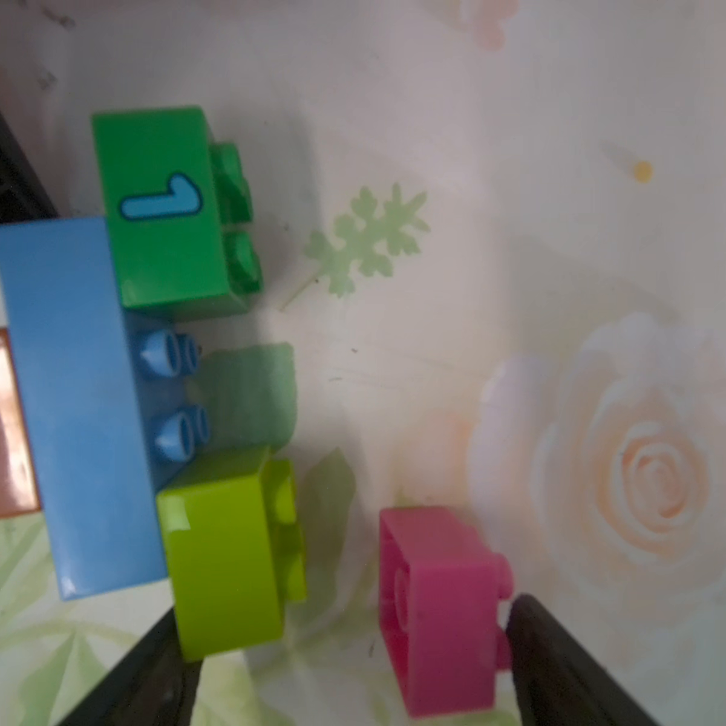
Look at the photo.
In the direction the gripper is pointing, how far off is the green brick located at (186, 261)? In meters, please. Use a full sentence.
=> Measured along the approach axis, the fingertips are short of the green brick located at (186, 261) by 0.015 meters.
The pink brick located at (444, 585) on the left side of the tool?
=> No.
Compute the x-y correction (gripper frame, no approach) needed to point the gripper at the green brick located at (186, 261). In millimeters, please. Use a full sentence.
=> The alignment correction needed for the green brick located at (186, 261) in the end effector's frame is 33 millimeters to the left and 72 millimeters up.
